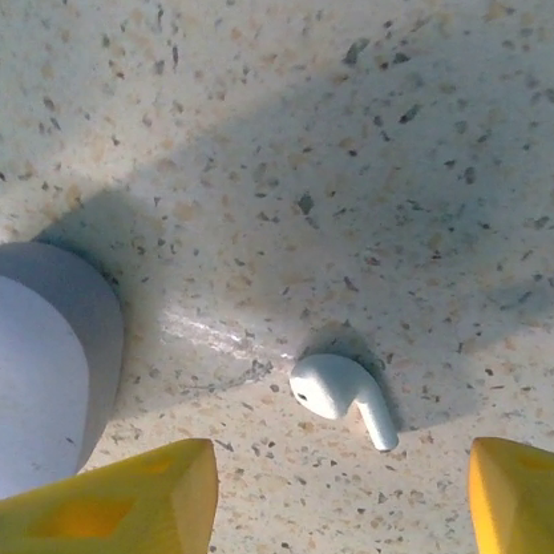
In the left-right direction, the lavender case at pixel (0,379) is displaced from the claw by 66 millimetres left.
The forward offset of the lavender case at pixel (0,379) from the gripper's fingertips along the tool axis is 12 millimetres.
